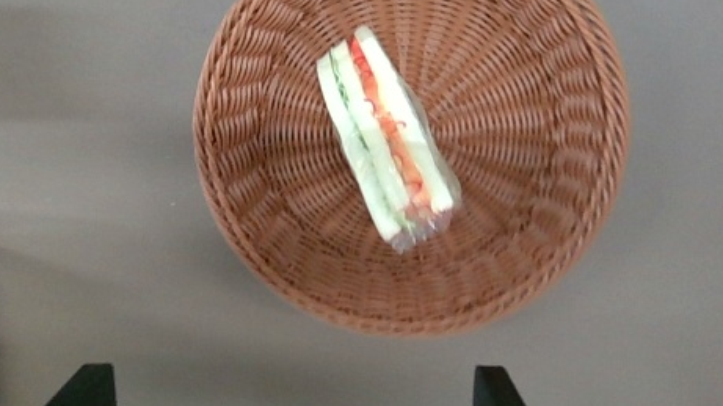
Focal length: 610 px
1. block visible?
No.
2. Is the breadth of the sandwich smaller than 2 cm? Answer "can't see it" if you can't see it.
No.
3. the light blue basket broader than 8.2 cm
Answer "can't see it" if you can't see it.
can't see it
